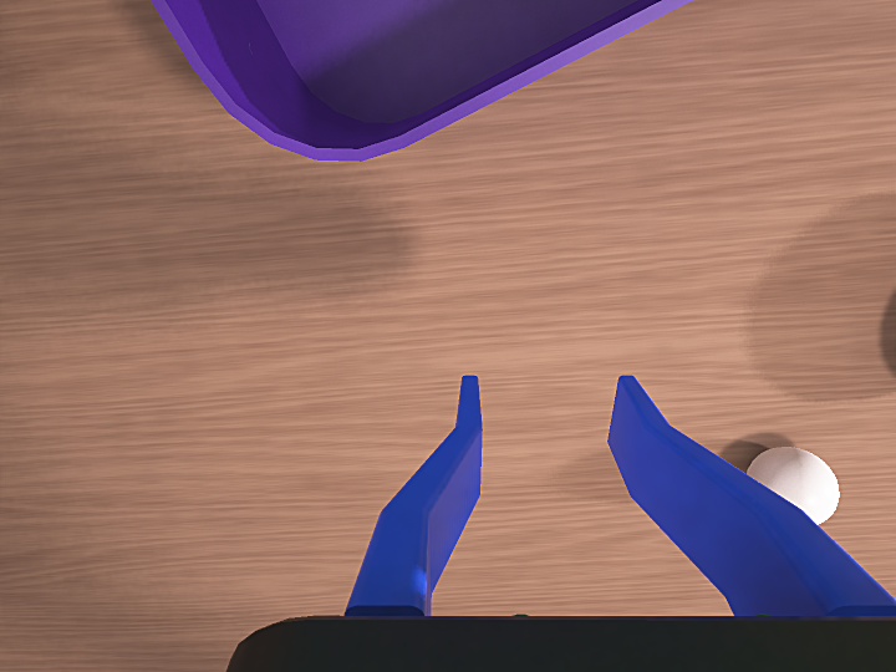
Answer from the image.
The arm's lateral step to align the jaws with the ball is 15.2 centimetres to the right.
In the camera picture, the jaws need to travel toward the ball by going down.
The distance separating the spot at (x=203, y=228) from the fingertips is 19.2 centimetres.
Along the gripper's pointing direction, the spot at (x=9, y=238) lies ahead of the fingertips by 12.7 centimetres.
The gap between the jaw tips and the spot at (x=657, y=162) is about 14.6 centimetres.
